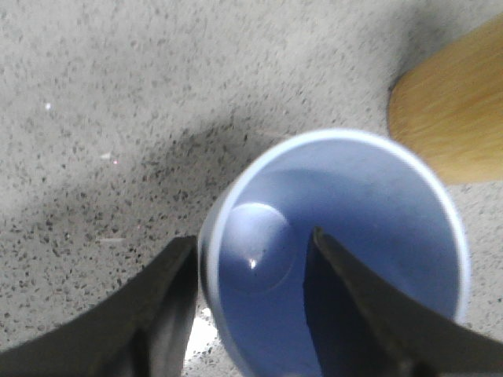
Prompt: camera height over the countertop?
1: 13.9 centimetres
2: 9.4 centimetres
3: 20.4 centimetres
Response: 3

